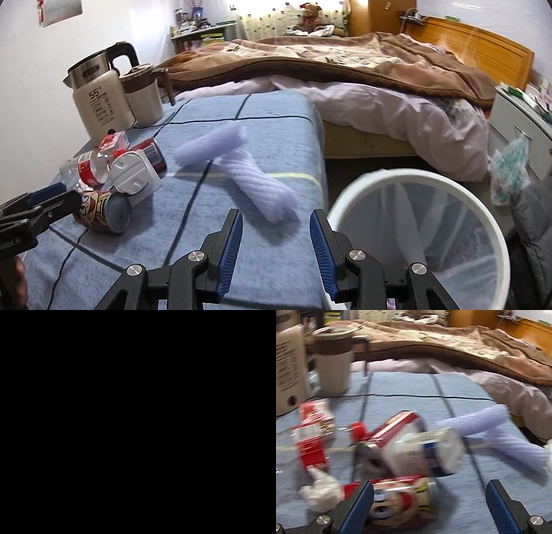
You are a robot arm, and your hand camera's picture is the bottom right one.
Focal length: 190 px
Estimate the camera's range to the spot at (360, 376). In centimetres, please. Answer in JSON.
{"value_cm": 45.1}
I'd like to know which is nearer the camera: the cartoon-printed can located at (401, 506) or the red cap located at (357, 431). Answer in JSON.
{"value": "cartoon-printed can"}
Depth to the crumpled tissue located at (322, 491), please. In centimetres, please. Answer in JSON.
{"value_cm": 15.6}
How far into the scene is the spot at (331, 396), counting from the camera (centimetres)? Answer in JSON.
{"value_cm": 36.6}
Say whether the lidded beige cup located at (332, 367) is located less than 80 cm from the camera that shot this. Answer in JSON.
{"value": true}
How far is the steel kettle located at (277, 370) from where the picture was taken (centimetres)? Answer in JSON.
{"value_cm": 26.3}
